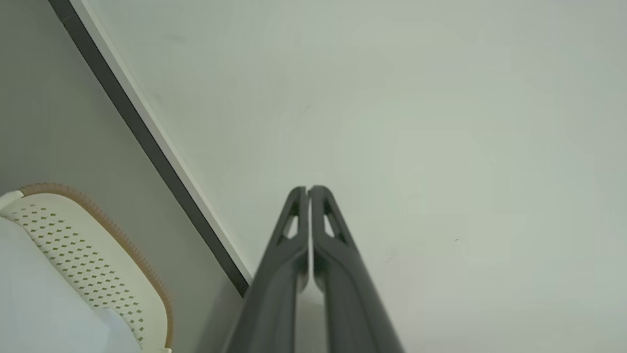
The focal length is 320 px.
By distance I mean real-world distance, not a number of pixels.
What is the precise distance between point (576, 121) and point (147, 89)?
826 millimetres

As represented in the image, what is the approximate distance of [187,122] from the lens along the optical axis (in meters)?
0.660

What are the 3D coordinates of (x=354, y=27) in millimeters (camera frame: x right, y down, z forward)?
(70, -253, 540)

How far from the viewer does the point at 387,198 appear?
28.09 inches

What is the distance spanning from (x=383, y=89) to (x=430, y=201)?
27.6cm

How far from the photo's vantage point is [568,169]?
64.2 centimetres

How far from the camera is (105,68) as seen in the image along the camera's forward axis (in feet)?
1.985

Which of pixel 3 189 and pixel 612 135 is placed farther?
pixel 612 135

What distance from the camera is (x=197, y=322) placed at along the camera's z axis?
0.732m

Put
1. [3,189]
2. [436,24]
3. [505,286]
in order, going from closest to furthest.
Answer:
[3,189], [436,24], [505,286]

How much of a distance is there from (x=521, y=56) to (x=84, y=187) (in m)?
0.790

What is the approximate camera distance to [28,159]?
0.460 m

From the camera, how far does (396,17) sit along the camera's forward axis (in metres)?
0.527

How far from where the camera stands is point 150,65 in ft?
1.975

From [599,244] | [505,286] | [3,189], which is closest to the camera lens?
[3,189]

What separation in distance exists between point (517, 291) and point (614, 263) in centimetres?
22.1

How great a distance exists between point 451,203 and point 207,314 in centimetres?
63.0

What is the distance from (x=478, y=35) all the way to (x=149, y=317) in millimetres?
688

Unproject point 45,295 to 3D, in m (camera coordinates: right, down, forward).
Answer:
(-0.349, 0.156, 0.394)

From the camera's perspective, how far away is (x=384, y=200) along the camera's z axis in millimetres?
718

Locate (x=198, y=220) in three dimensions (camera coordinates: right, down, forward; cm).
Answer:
(-28.7, 11.0, 79.1)

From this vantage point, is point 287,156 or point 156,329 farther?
point 287,156

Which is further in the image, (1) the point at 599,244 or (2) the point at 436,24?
(1) the point at 599,244
